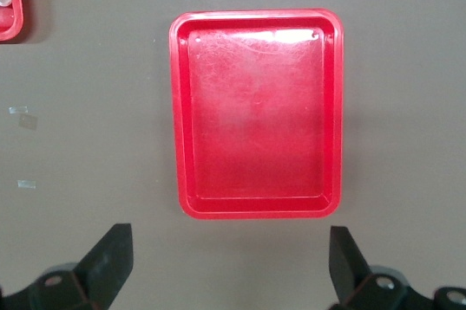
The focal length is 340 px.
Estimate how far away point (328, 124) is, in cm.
54.3
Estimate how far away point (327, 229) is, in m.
0.582
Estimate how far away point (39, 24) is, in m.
0.540
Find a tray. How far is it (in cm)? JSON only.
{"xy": [257, 74], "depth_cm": 54.2}
